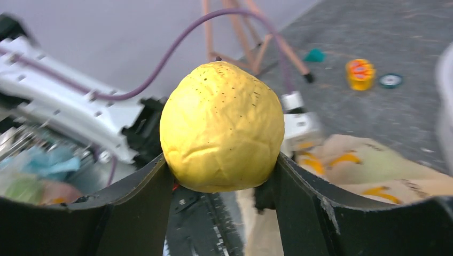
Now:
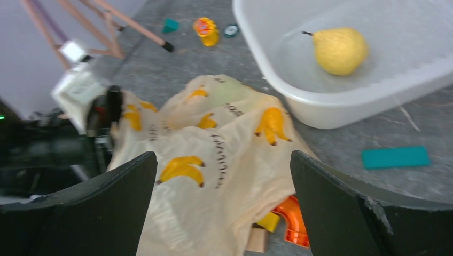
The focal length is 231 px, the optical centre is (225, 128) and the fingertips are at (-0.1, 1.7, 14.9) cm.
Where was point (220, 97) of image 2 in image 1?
[379, 168]
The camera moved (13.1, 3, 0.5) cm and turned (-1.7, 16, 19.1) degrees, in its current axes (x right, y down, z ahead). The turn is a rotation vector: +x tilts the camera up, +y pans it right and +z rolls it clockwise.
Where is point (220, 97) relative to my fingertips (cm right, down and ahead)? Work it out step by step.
In image 1: (379, 168)
Lens distortion: small
Without the rotation = (379, 168) rotated by (1.7, -16, -19.1) degrees = (302, 121)
Disparity in x = 302 − 220 = 82 px
Pixels from centre = 302 − 225 = 77 px
Depth = (focal length × move right − pixels from centre × move ahead) / disparity = (231 × 13.1 − 77 × 0.5) / 82 = (3026.1 − 38.5) / 82 = 2987.6 / 82 = 36.4 cm
Right of the camera = (x − centre x) × depth / focal length = (220 − 225) × 36.4 / 231 = -0.8 cm
Down from the camera = (y − centre y) × depth / focal length = (97 − 128) × 36.4 / 231 = -4.9 cm
From the fingertips = (right, down, depth) − fingertips = (-0.8, -4.9, 36.4) − (-0.1, 1.7, 14.9) = (-0.7, -6.6, 21.5) cm
Would closing now pinch that exact spot? no
